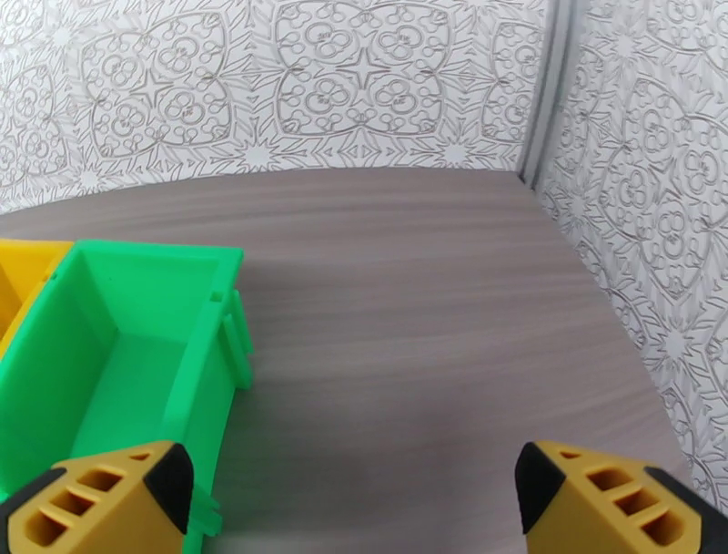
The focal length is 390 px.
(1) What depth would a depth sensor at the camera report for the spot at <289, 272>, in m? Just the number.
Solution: 0.289
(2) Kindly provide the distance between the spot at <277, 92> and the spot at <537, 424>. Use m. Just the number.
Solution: 0.393
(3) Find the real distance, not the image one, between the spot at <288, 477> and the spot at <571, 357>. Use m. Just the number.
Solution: 0.202
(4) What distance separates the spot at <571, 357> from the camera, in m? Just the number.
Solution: 0.238
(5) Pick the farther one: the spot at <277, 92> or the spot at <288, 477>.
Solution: spot at <277, 92>
